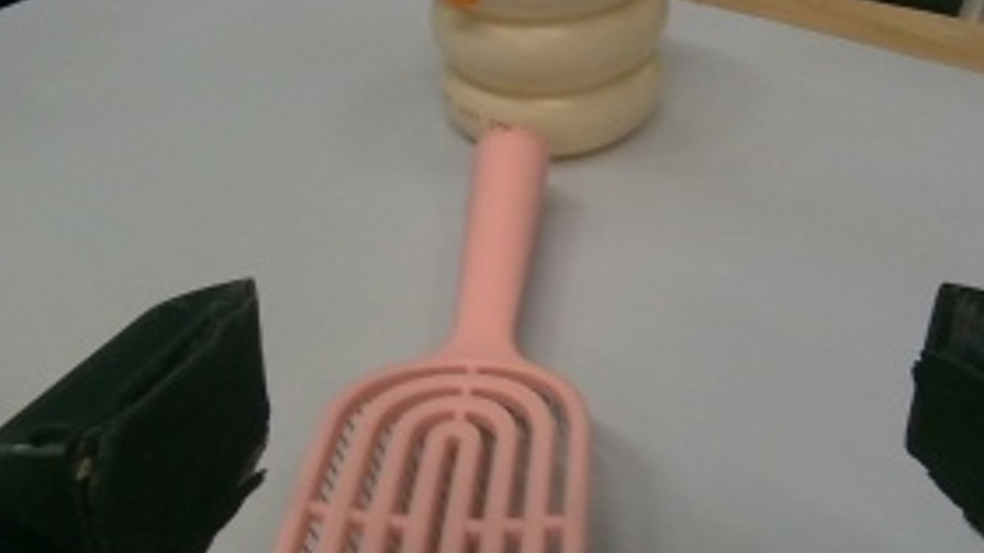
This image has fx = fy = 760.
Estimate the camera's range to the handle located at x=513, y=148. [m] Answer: From the lens, the handle located at x=513, y=148 is about 0.286 m away.
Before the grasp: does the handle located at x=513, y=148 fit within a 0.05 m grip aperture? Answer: Yes
